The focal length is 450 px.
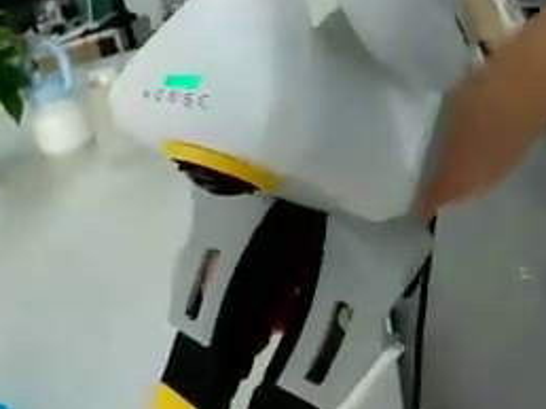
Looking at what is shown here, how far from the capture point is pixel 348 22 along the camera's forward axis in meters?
0.078

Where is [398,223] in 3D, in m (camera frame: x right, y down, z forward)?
(0.036, 0.005, 0.125)

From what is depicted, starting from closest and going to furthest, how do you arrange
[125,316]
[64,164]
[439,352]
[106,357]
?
[439,352], [106,357], [125,316], [64,164]

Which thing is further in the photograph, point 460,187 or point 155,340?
point 155,340

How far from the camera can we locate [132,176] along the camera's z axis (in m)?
0.578

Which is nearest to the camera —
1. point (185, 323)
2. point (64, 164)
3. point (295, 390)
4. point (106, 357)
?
point (295, 390)

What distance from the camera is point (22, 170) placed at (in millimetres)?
703

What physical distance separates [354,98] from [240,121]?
0.91 inches

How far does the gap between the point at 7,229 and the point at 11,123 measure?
65.7cm

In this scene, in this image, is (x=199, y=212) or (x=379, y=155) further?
(x=199, y=212)

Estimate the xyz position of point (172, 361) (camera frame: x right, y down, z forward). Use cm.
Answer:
(-3.7, 5.8, 15.6)

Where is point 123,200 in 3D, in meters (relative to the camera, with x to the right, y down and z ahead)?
(-0.181, -0.008, 0.525)

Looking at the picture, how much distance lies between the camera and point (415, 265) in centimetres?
12.2

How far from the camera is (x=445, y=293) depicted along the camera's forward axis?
1.074ft

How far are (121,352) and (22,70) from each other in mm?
535

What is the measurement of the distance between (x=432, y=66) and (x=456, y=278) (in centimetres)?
29.2

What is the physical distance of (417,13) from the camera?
77mm

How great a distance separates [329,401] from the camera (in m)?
0.126

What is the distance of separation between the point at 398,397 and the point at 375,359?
158 mm

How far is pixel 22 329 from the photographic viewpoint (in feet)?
1.141

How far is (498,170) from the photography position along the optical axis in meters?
0.167

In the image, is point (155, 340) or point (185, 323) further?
point (155, 340)

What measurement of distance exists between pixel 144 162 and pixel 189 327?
49.2cm
